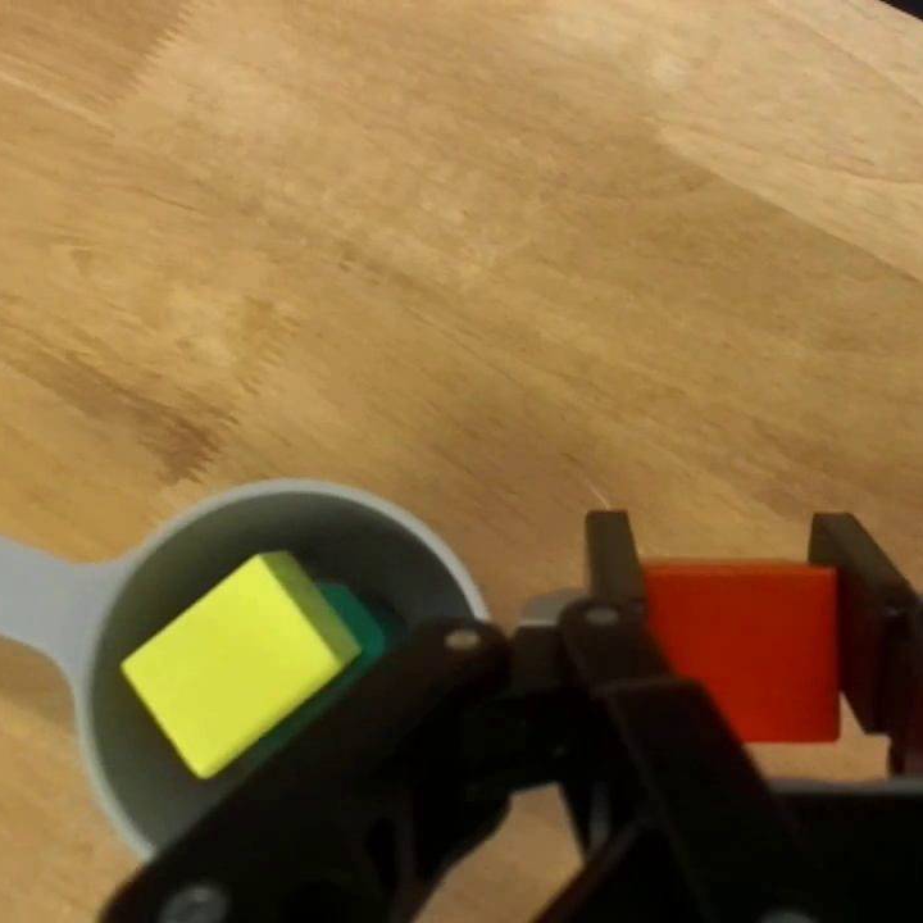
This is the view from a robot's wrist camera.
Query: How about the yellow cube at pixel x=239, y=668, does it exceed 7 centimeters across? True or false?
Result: false
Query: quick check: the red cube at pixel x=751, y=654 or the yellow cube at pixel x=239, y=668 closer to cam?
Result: Pretty sure it's the red cube.
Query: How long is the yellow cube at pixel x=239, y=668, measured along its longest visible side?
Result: It comes to about 4.1 centimeters.
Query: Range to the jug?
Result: 19.7 centimeters.
